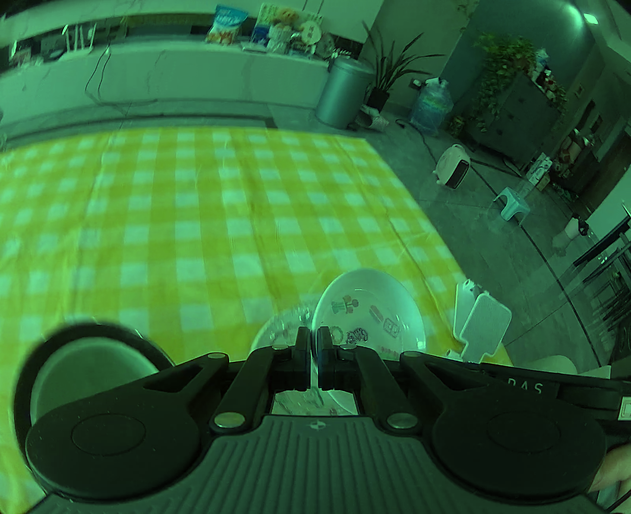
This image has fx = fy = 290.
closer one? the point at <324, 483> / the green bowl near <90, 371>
point at <324, 483>
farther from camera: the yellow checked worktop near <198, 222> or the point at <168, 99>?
point at <168, 99>
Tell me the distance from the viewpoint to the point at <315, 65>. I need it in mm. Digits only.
1391
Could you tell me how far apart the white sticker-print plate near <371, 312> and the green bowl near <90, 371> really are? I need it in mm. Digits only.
182
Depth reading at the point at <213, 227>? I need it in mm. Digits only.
337
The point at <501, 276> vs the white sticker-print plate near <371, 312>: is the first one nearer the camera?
nope
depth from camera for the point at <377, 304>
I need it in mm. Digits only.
186
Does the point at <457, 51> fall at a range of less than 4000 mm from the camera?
yep
